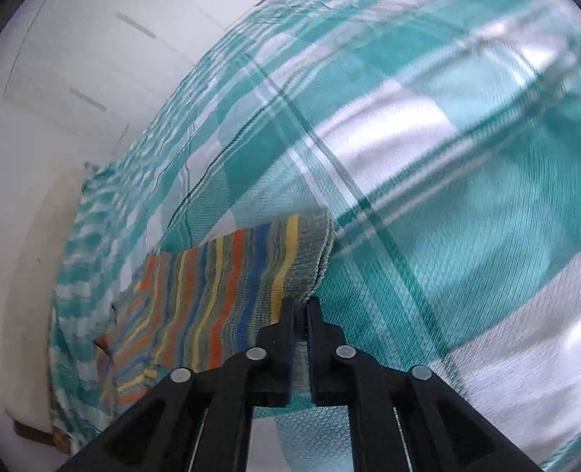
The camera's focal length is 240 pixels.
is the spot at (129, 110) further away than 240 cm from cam No.
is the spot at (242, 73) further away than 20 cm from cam Yes.
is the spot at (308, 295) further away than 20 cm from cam No.
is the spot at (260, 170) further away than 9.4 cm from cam Yes.
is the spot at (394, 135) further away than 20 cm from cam No.
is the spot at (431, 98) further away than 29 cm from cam No.
